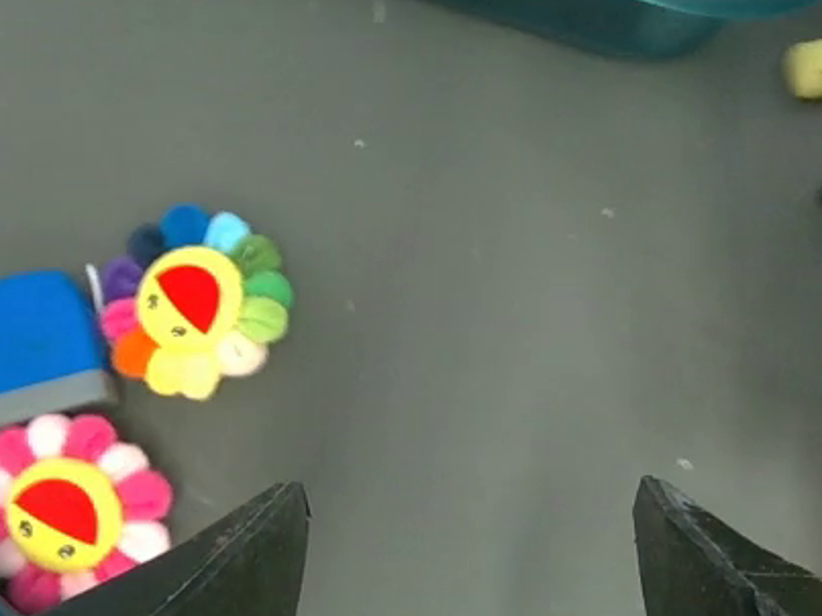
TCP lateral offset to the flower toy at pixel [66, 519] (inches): 5 left
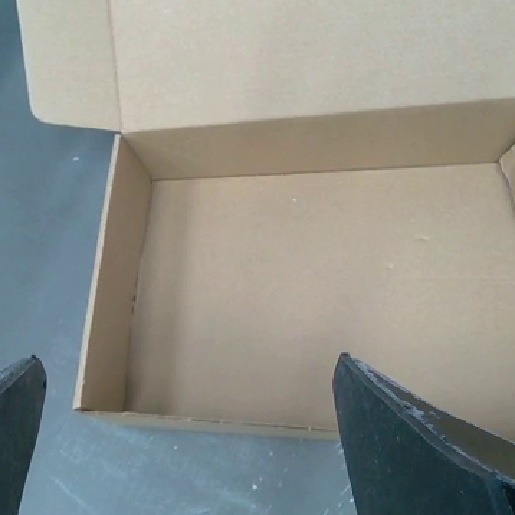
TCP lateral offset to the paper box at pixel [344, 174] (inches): 4 right
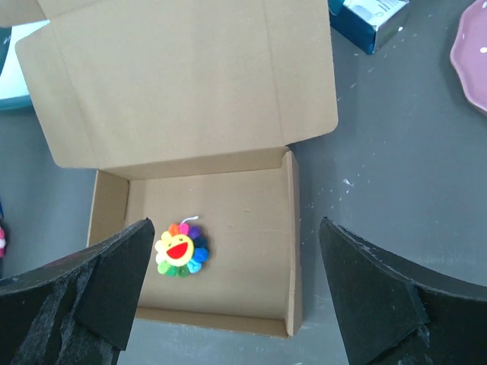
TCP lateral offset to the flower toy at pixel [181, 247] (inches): 3 left
